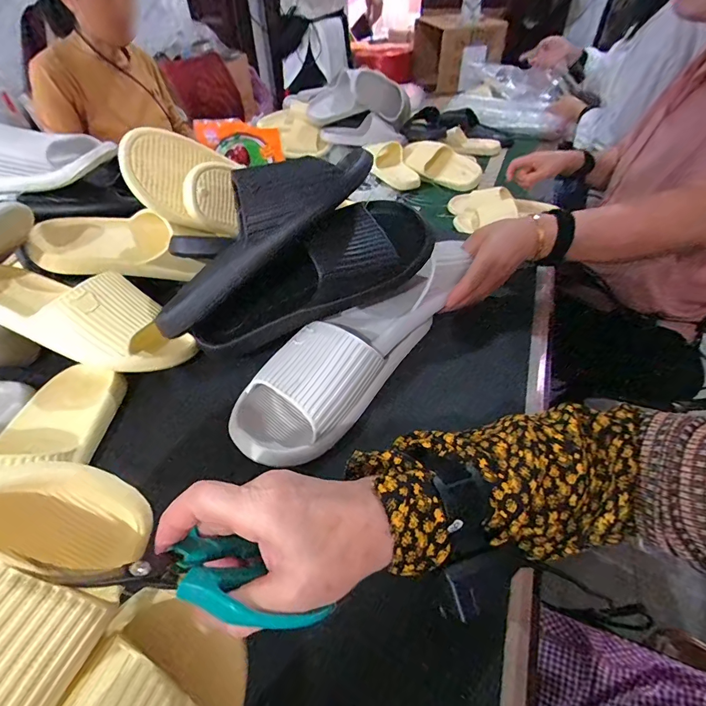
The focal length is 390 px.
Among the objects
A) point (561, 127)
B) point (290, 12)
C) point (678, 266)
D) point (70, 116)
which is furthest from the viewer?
point (290, 12)

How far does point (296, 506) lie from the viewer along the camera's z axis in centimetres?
21.4

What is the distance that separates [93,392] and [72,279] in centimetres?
17.3

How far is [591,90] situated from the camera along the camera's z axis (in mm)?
1397

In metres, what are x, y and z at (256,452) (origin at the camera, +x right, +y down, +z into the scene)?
(-0.082, 0.084, 0.334)

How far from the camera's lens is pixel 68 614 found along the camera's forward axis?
17.2 cm

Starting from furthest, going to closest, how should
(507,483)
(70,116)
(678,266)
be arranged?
(70,116) → (678,266) → (507,483)

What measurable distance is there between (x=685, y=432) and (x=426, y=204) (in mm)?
854

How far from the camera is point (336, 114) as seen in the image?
4.160 ft

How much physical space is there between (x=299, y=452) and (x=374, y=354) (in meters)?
0.113

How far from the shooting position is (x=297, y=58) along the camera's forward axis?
2.031 metres

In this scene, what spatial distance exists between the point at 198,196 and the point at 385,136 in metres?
0.992

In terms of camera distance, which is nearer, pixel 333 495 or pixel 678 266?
pixel 333 495

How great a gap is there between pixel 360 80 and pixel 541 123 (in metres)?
0.659

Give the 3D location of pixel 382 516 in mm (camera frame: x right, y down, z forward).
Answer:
(17, 96, 232)

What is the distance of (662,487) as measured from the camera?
0.261 m

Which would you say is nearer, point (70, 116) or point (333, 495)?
point (333, 495)

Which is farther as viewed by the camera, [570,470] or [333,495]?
[570,470]

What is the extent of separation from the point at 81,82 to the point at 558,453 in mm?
1453

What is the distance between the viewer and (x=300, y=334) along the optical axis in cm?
41.2

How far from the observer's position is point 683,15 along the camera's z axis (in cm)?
64.1

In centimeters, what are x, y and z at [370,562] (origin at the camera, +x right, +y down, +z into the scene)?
(1.0, 11.8, 22.1)

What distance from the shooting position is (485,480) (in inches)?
10.47
